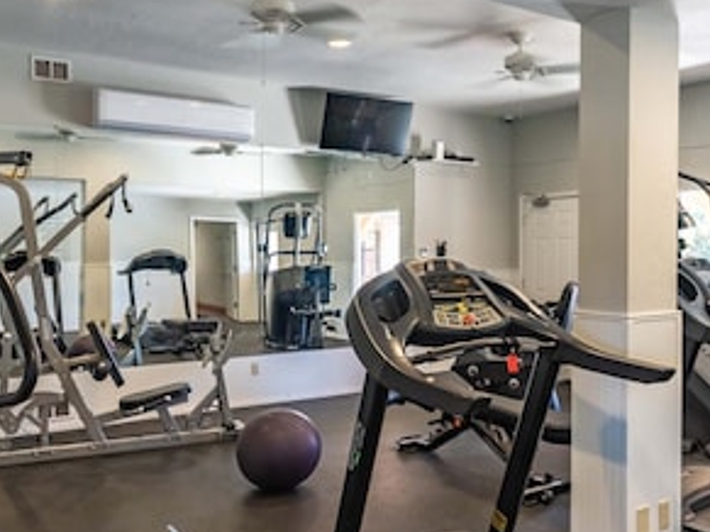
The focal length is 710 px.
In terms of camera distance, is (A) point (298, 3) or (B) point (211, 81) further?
(B) point (211, 81)

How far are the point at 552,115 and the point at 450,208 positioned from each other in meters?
1.45

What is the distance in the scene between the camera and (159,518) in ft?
12.6

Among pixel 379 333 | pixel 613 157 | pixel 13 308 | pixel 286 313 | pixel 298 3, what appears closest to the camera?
pixel 13 308

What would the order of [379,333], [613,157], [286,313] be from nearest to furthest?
[379,333] < [613,157] < [286,313]

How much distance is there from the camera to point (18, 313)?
186 cm

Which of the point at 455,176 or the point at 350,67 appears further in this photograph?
the point at 455,176

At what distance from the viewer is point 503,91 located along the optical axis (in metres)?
6.44

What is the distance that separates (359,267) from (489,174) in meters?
1.78

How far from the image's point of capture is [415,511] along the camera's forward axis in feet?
12.7

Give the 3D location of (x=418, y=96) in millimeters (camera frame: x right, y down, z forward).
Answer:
(626, -1617, 6770)

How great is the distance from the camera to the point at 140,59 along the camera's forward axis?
5.65 m

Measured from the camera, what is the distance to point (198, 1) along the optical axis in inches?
166

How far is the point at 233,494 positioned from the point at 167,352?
230 centimetres

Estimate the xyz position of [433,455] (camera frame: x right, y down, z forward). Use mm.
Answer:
(553, 1305, 4876)

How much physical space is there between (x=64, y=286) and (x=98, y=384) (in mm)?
826

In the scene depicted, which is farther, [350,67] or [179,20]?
[350,67]

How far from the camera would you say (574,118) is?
23.4 ft

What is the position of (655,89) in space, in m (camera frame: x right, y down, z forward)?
(1.17, -0.68, 2.68)

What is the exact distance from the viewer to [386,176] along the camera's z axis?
7331 mm

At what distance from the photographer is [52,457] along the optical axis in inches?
191

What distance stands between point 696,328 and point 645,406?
3.00 ft

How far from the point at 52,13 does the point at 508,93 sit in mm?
3858
